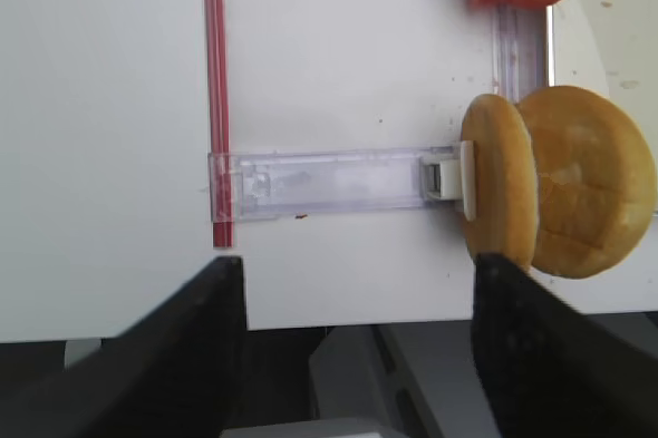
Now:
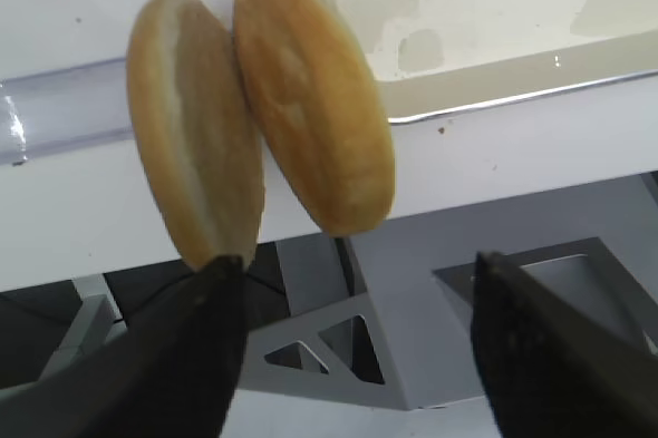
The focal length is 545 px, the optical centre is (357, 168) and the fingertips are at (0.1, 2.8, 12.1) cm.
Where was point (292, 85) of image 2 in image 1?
[577, 148]
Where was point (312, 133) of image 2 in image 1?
[586, 180]
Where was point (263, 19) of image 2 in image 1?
[549, 115]
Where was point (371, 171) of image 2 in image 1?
[644, 198]
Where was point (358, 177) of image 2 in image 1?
[635, 201]
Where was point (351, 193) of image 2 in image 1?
[626, 214]
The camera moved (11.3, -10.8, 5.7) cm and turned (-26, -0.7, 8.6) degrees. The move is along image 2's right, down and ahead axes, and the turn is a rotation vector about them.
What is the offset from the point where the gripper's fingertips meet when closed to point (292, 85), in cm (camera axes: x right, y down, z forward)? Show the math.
Same point in image 1: (577, 148)
Lens distortion: small
Corrected for the turn = (577, 148) rotated by (26, 0.7, -8.6) degrees = (592, -164)
Shift in x = 592 − 292 = 300 px
Pixels from centre = 592 − 357 = 235 px
Depth = (focal length × move right − pixels from centre × move ahead) / shift = (545 × 11.3 − 235 × 5.7) / 300 = (6158.5 − 1339.5) / 300 = 4819 / 300 = 16.1 cm
Right of the camera = (x − centre x) × depth / focal length = (292 − 357) × 16.1 / 545 = -1.9 cm
Down from the camera = (y − centre y) × depth / focal length = (85 − 168) × 16.1 / 545 = -2.5 cm
From the fingertips = (right, down, depth) − fingertips = (-1.9, -2.5, 16.1) − (0.1, 2.8, 12.1) = (-2.0, -5.3, 4.0) cm
Is that point where the fingertips would close? no
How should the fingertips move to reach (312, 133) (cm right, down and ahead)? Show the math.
Same point in image 1: (586, 180)
Lens distortion: small
Corrected for the turn = (586, 180) rotated by (26, 0.7, -8.6) degrees = (600, -125)
Shift in x = 600 − 312 = 288 px
Pixels from centre = 600 − 357 = 243 px
Depth = (focal length × move right − pixels from centre × move ahead) / shift = (545 × 11.3 − 243 × 5.7) / 288 = (6158.5 − 1385.1) / 288 = 4773.4 / 288 = 16.6 cm
Right of the camera = (x − centre x) × depth / focal length = (312 − 357) × 16.6 / 545 = -1.4 cm
Down from the camera = (y − centre y) × depth / focal length = (133 − 168) × 16.6 / 545 = -1.1 cm
From the fingertips = (right, down, depth) − fingertips = (-1.4, -1.1, 16.6) − (0.1, 2.8, 12.1) = (-1.5, -3.9, 4.5) cm
Is that point where the fingertips would close? no
